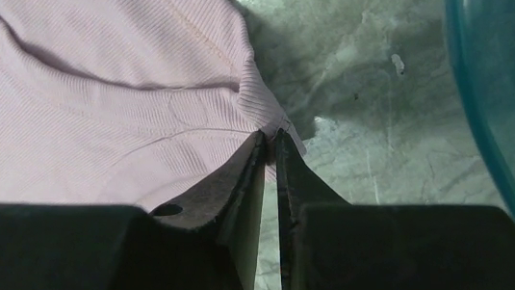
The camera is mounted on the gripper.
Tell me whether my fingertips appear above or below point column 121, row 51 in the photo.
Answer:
Below
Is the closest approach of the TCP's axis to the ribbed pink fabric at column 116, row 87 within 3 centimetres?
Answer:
No
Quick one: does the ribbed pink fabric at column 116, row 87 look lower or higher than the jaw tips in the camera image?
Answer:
Higher
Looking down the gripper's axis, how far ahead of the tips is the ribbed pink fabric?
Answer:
4 centimetres
